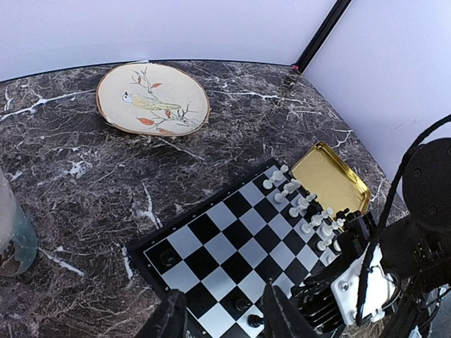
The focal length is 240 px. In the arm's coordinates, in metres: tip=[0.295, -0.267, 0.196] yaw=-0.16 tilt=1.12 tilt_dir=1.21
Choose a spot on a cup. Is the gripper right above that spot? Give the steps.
Cup: pixel (17, 235)
Going straight down, the gripper lands at: (163, 316)
Offset right in the image ≈ -0.151 m
Offset up in the image ≈ 0.038 m
Image right, in the arm's axes = (cos(yaw), sin(yaw)) = (cos(-0.16), sin(-0.16)) = (0.987, -0.159)
Image up, in the arm's axes = (-sin(yaw), cos(yaw)) = (0.159, 0.987)
Move = offset right * image right + offset up * image up = -0.151 * (0.987, -0.159) + 0.038 * (0.159, 0.987) = (-0.143, 0.062) m
New position = tip + move = (0.295, -0.267) + (-0.143, 0.062) = (0.152, -0.205) m
Distance to move = sqrt((-0.143)^2 + 0.062^2) = 0.156 m
Lined up (within 0.02 m)? 0.156 >= 0.02, so no
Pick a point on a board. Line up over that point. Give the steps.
Board: pixel (238, 242)
Going straight down, the gripper lands at: (163, 316)
Offset right in the image ≈ 0.086 m
Offset up in the image ≈ 0.097 m
Image right, in the arm's axes = (cos(yaw), sin(yaw)) = (cos(-0.16), sin(-0.16)) = (0.987, -0.159)
Image up, in the arm's axes = (-sin(yaw), cos(yaw)) = (0.159, 0.987)
Move = offset right * image right + offset up * image up = 0.086 * (0.987, -0.159) + 0.097 * (0.159, 0.987) = (0.100, 0.082) m
New position = tip + move = (0.295, -0.267) + (0.100, 0.082) = (0.395, -0.185) m
Distance to move = sqrt(0.100^2 + 0.082^2) = 0.129 m
Lined up to begin with (within 0.02 m)? 0.129 >= 0.02, so no
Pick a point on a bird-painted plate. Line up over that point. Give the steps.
Bird-painted plate: pixel (144, 98)
Going straight down, the gripper lands at: (163, 316)
Offset right in the image ≈ -0.076 m
Offset up in the image ≈ 0.328 m
Image right, in the arm's axes = (cos(yaw), sin(yaw)) = (cos(-0.16), sin(-0.16)) = (0.987, -0.159)
Image up, in the arm's axes = (-sin(yaw), cos(yaw)) = (0.159, 0.987)
Move = offset right * image right + offset up * image up = -0.076 * (0.987, -0.159) + 0.328 * (0.159, 0.987) = (-0.023, 0.336) m
New position = tip + move = (0.295, -0.267) + (-0.023, 0.336) = (0.272, 0.069) m
Distance to move = sqrt((-0.023)^2 + 0.336^2) = 0.337 m
Lined up to begin with (within 0.02 m)? 0.337 >= 0.02, so no
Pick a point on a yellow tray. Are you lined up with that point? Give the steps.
Yellow tray: pixel (323, 172)
Going straight down, the gripper lands at: (163, 316)
Offset right in the image ≈ 0.292 m
Offset up in the image ≈ 0.268 m
Image right, in the arm's axes = (cos(yaw), sin(yaw)) = (cos(-0.16), sin(-0.16)) = (0.987, -0.159)
Image up, in the arm's axes = (-sin(yaw), cos(yaw)) = (0.159, 0.987)
Move = offset right * image right + offset up * image up = 0.292 * (0.987, -0.159) + 0.268 * (0.159, 0.987) = (0.331, 0.218) m
New position = tip + move = (0.295, -0.267) + (0.331, 0.218) = (0.626, -0.049) m
Distance to move = sqrt(0.331^2 + 0.218^2) = 0.396 m
Lined up (within 0.02 m)? 0.396 >= 0.02, so no
